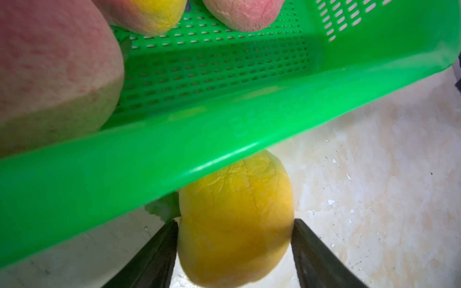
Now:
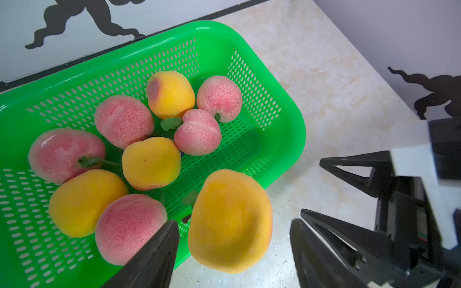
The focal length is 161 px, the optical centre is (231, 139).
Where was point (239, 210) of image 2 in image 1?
moved
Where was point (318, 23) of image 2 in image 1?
out of view
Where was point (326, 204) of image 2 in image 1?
[377, 172]
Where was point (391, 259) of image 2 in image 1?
out of view
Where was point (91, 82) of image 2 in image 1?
out of view
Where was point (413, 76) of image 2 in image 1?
out of view
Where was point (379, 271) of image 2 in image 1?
out of view
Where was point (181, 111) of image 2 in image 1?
out of view
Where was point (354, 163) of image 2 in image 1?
moved
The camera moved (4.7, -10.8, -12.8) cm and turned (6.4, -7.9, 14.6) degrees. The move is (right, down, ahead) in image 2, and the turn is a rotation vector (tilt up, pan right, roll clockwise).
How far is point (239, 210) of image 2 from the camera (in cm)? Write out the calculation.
Match in image 1: it moved, so can't triangulate
Depth ≈ 10.2 cm
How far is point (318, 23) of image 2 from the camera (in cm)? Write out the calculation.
Match in image 1: out of view, so can't triangulate
Depth ≈ 45.5 cm
